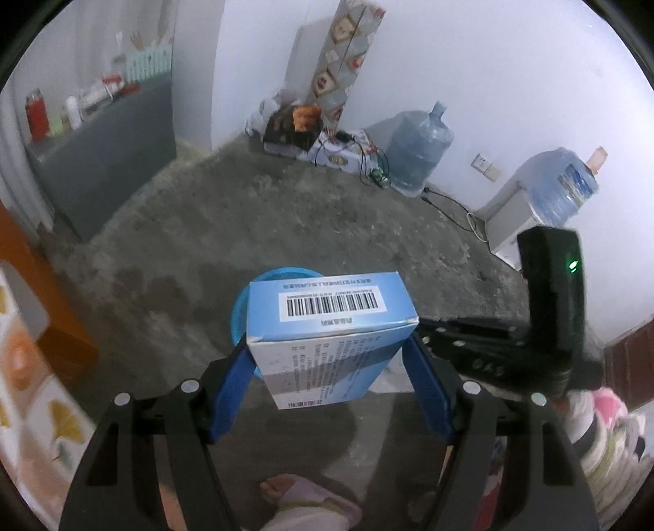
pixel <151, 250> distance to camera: 26.4 in.
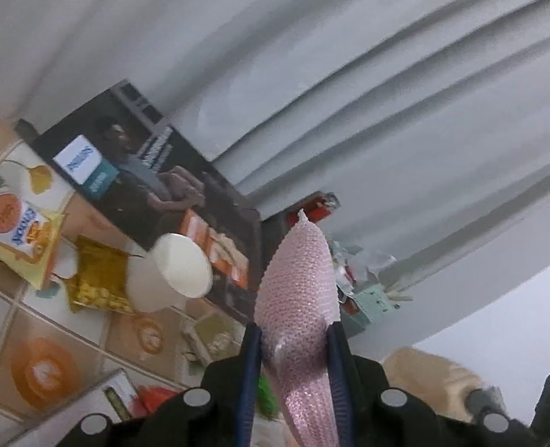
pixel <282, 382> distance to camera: 4.4 in.
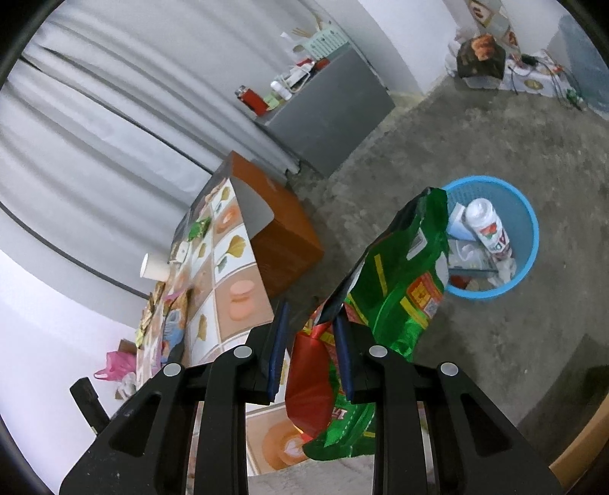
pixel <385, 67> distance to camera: 33.8 in.
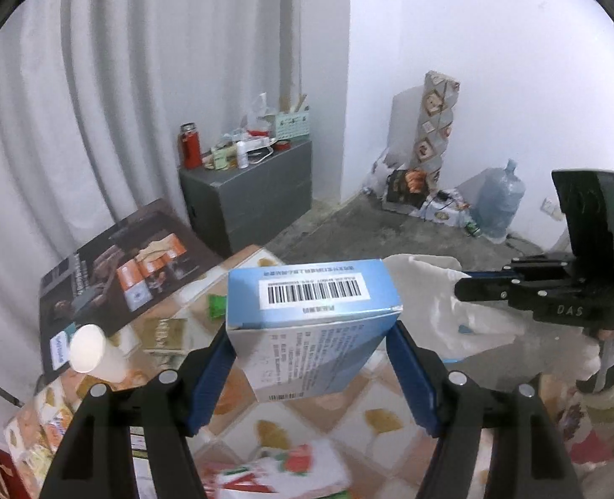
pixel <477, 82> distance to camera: 39.3 in.
